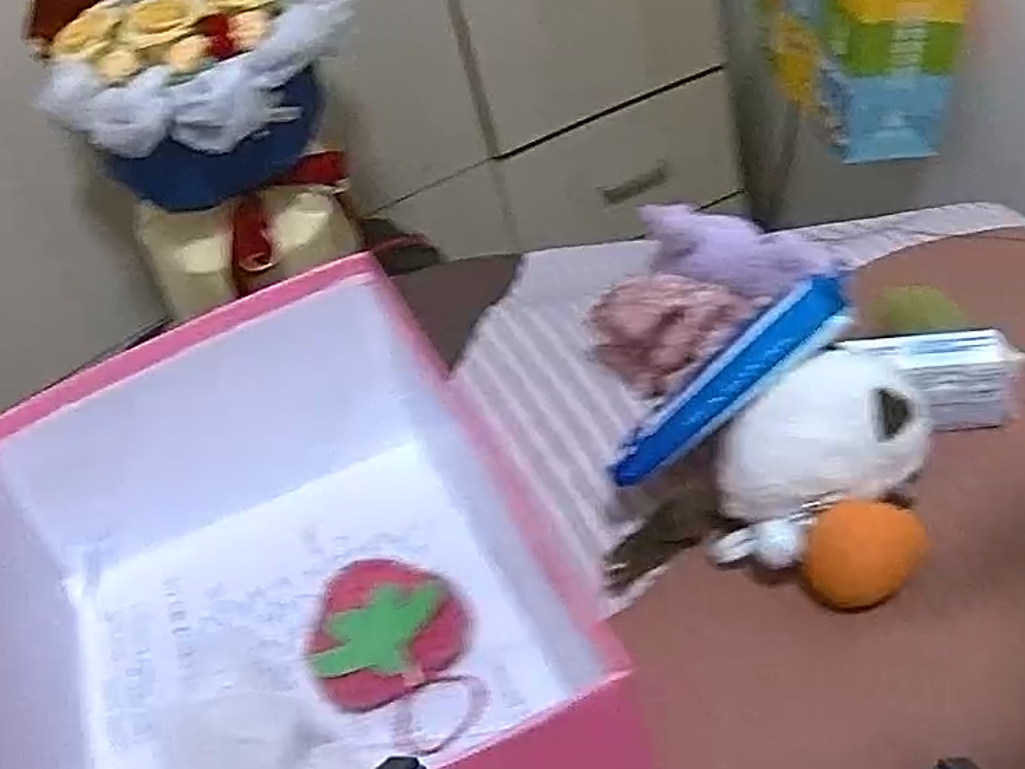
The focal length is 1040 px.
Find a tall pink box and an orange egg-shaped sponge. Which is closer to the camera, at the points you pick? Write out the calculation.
Tall pink box: pixel (153, 527), depth: about 46.6 cm
Orange egg-shaped sponge: pixel (867, 546), depth: about 38.1 cm
Compare the depths: 38.1 < 46.6
Closer to the camera: orange egg-shaped sponge
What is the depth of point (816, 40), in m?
0.910
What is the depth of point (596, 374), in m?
0.521
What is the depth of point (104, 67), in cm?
64.0
